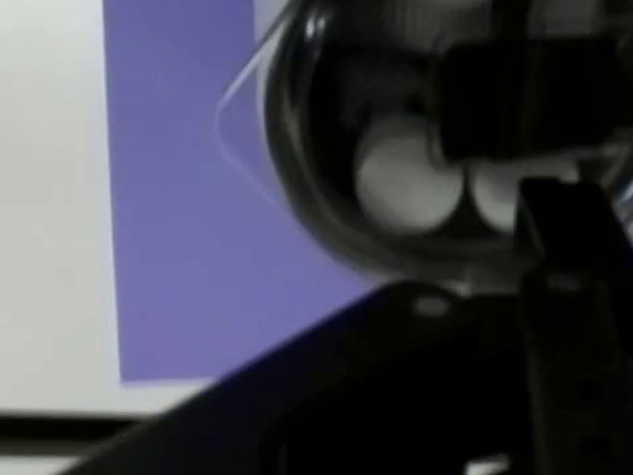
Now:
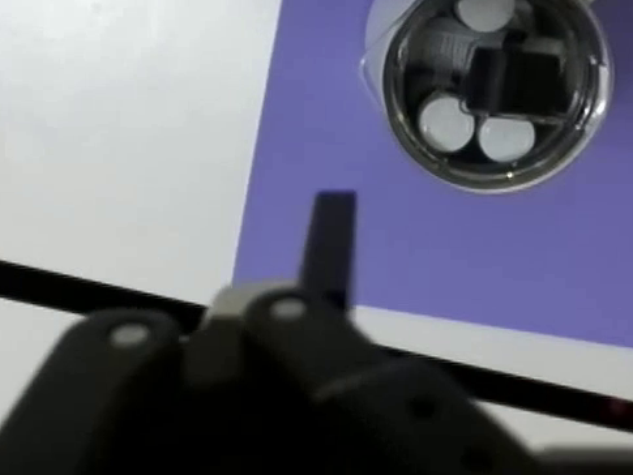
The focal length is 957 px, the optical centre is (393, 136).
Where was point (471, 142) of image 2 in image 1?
[461, 206]
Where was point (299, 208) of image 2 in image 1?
[198, 264]
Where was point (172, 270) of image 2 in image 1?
[14, 380]
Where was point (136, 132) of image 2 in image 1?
out of view
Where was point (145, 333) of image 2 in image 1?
on the gripper
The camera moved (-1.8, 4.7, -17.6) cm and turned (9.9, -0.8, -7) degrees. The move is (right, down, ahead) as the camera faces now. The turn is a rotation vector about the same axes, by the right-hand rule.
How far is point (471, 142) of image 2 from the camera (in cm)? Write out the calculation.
In image 1: (461, 206)
Lens distortion: small
Without the rotation = (461, 206) rotated by (-9.9, 0.8, 7) degrees = (457, 385)
Shift in y = 385 - 142 = 243 px
Pixels from centre = 385 - 136 = 249 px
Depth = (focal length × move down - pixels from centre × move ahead) / shift = (957 × 4.7 - 249 × (-17.6)) / 243 = (4497.9 - (-4382.4)) / 243 = 8880.3 / 243 = 36.5 cm
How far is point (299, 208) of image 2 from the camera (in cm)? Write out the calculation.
In image 1: (198, 264)
Lens distortion: small
Without the rotation = (198, 264) rotated by (-9.9, 0.8, 7) degrees = (180, 412)
Shift in y = 412 - 208 = 204 px
Pixels from centre = 412 - 136 = 276 px
Depth = (focal length × move down - pixels from centre × move ahead) / shift = (957 × 4.7 - 276 × (-17.6)) / 204 = (4497.9 - (-4857.6)) / 204 = 9355.5 / 204 = 45.9 cm
